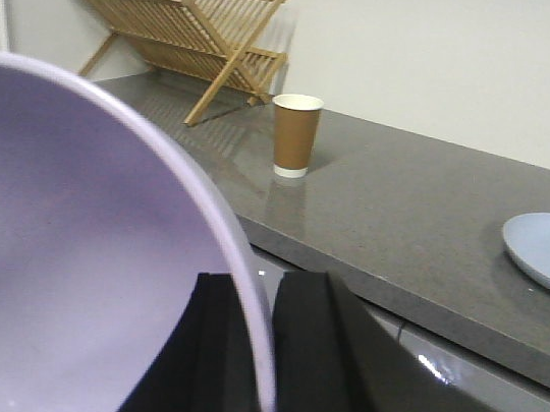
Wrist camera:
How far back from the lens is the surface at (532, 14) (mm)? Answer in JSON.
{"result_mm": 961}

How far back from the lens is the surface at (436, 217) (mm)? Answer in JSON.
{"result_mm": 796}

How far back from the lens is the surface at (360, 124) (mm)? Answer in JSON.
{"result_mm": 1195}

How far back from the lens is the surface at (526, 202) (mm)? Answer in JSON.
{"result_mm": 872}

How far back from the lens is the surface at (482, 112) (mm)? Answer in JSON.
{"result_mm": 1074}

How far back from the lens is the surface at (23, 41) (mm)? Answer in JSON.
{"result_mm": 1155}

